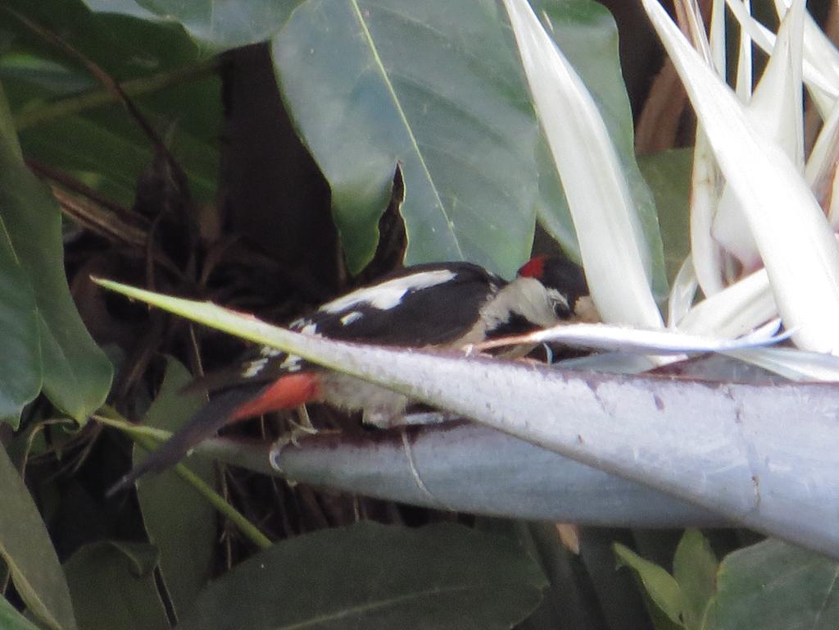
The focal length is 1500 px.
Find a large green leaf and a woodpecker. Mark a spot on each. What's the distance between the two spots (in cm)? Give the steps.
Large green leaf: at (177, 499), depth ≈ 62.1 cm
Woodpecker: at (383, 323), depth ≈ 58.2 cm
Difference across the image ≈ 11.3 cm
Depth difference = 62.1 − 58.2 = 3.9 cm
Straight-line distance = √(difference across the image² + depth difference²) = √(11.3² + 3.9²) = 12.0 cm
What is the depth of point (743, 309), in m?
0.42
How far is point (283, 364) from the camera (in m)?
0.54
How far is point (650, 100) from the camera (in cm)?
77.0
